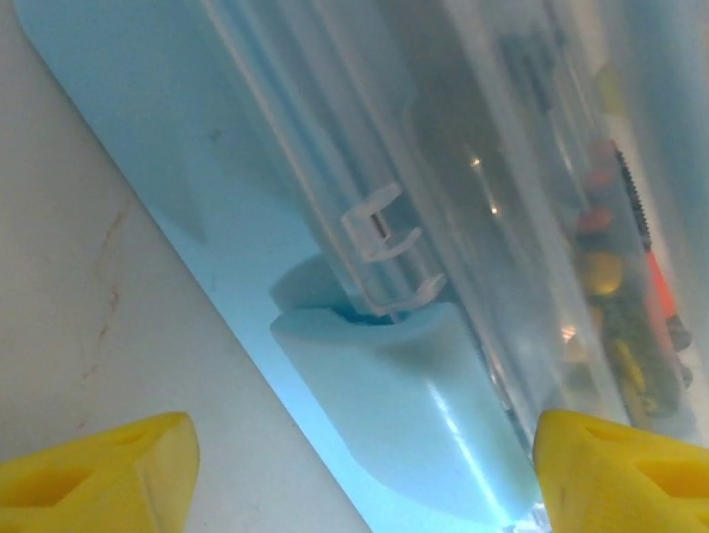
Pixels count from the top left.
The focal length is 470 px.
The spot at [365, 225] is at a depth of 7.9 cm.
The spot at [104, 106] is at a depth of 11.0 cm.
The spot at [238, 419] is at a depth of 13.9 cm.
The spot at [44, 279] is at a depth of 10.8 cm.
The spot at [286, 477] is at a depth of 14.8 cm.
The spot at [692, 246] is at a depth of 10.9 cm.
